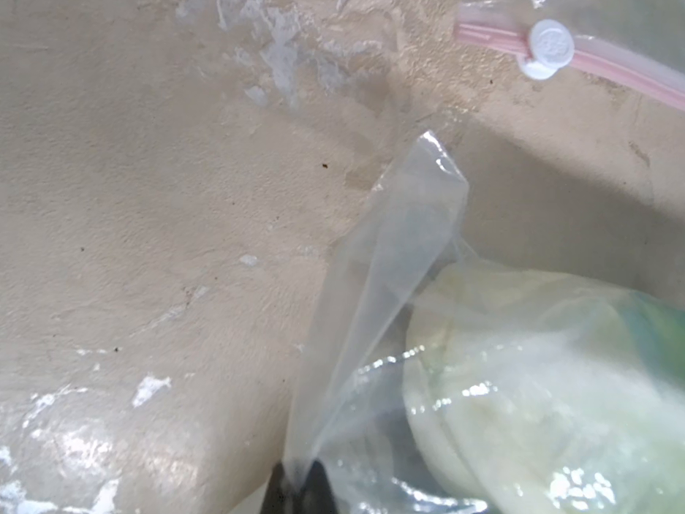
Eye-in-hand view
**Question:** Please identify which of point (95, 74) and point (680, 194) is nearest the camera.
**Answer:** point (95, 74)

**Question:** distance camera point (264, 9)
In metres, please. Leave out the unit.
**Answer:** 0.152

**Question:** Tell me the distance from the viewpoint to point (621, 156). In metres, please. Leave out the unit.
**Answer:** 0.235

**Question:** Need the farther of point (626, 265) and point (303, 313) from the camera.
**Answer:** point (626, 265)

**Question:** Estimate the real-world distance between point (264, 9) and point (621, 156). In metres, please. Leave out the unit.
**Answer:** 0.177

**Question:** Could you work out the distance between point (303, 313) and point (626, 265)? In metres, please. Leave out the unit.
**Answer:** 0.166

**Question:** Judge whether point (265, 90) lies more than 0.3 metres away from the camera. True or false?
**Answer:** false

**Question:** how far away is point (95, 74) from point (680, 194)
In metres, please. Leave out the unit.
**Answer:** 0.271

